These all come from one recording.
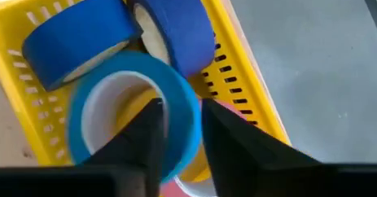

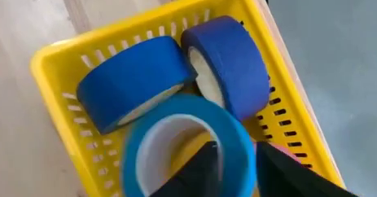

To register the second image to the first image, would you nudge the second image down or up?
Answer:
up
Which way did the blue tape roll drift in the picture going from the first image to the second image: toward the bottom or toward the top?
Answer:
toward the bottom
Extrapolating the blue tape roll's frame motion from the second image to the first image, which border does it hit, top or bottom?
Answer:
top
